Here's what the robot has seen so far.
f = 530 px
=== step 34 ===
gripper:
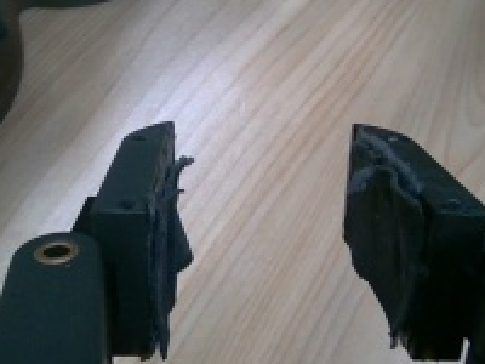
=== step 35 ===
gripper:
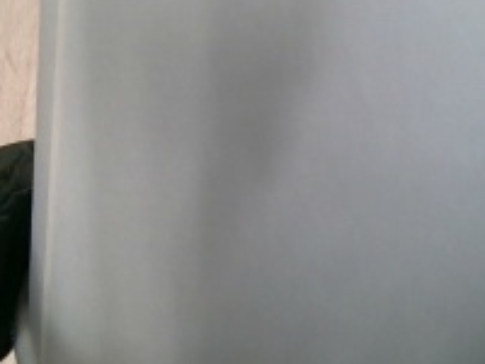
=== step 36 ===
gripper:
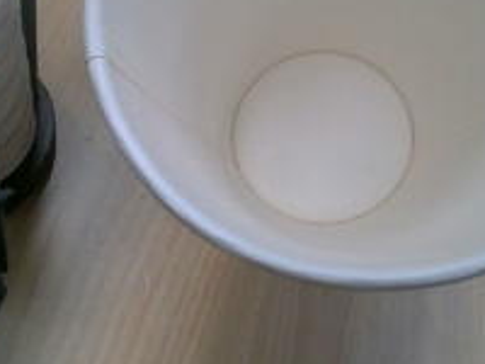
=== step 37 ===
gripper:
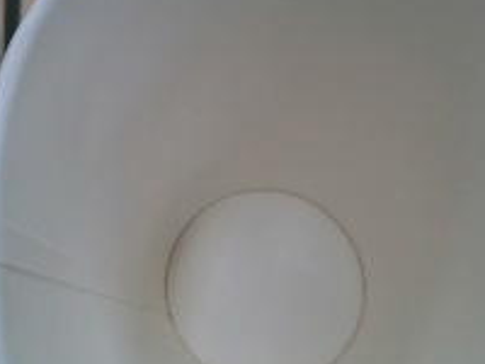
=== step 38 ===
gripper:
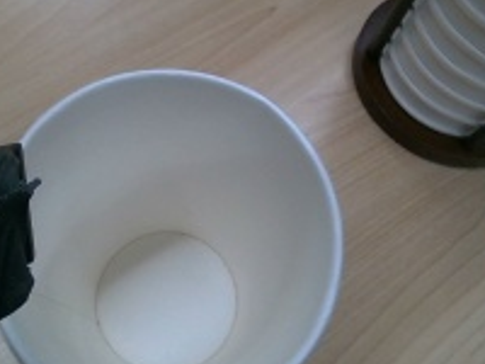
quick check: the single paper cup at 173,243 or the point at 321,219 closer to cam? point at 321,219
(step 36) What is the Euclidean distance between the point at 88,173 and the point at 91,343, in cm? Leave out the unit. 8.0
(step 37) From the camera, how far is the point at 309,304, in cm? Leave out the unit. 15.1
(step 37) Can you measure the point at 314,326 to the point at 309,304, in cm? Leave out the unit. 0.6
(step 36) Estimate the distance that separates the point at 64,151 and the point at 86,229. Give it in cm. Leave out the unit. 4.3
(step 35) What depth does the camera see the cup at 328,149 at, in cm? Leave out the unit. 4.2
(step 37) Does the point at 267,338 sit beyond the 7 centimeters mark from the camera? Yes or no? yes
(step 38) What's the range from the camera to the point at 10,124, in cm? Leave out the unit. 24.9
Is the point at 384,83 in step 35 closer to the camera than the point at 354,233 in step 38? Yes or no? yes
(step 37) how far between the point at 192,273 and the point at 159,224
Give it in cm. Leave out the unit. 2.5
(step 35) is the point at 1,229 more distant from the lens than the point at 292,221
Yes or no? yes
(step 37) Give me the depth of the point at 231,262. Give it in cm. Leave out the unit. 15.9
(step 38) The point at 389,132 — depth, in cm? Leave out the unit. 26.8
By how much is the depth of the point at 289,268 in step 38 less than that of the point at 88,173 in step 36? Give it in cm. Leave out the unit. 8.5
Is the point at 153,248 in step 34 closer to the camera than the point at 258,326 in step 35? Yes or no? no
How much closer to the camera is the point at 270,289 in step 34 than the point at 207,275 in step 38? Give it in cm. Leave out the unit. 6.2
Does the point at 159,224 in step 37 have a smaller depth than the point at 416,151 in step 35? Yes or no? no
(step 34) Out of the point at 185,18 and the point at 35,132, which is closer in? point at 35,132
